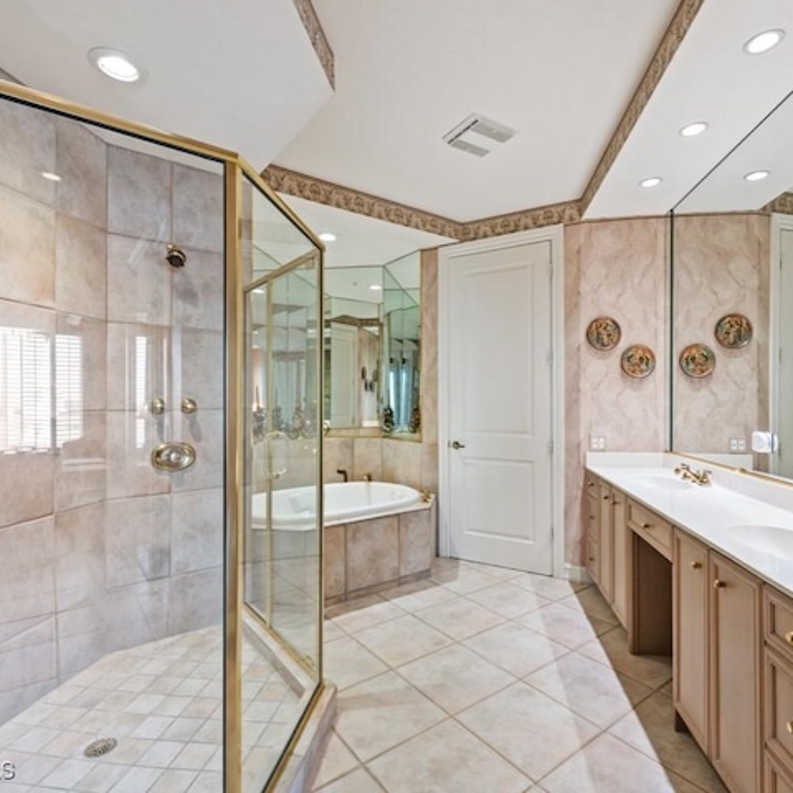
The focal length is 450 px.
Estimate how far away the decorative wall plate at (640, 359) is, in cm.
308.4
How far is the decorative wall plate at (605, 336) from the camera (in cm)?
312.9
